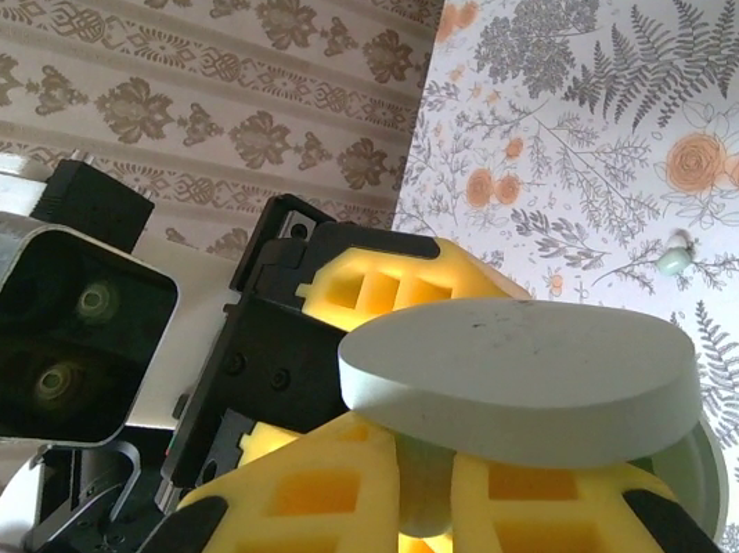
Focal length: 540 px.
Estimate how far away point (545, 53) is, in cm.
48.8
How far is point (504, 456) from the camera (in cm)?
7.0
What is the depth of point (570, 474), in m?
0.07
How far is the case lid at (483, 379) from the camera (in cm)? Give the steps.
Physical span ≈ 5.2 cm
Edges: (340, 370), (699, 395)
Span in pixels = √((699 − 340)² + (395 − 370)²) = 360 px
Distance = focal length × physical span ÷ span in pixels = 540 × 5.2 ÷ 360 = 7.8 cm
